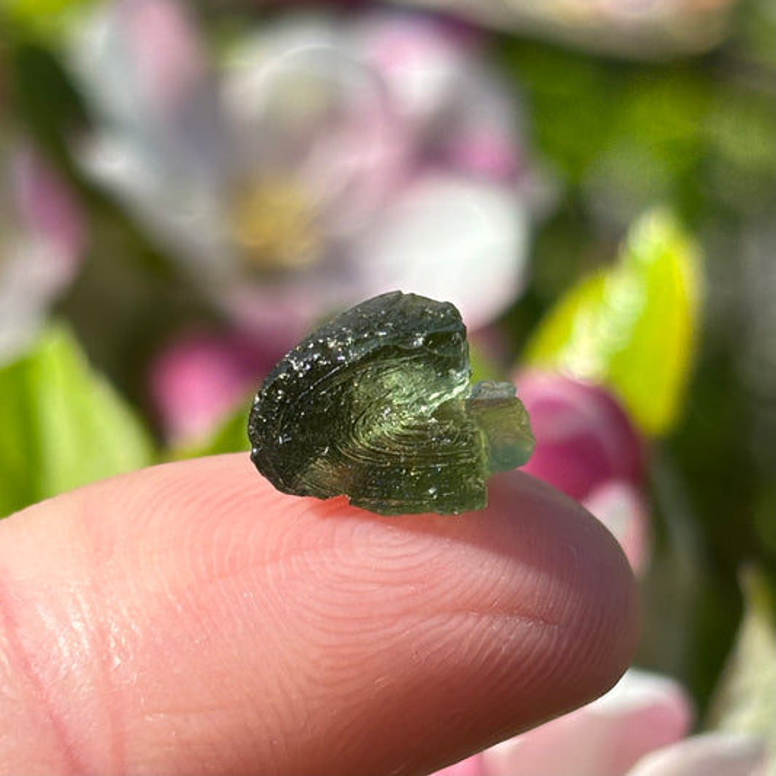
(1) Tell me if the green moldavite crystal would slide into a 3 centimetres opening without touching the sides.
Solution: yes
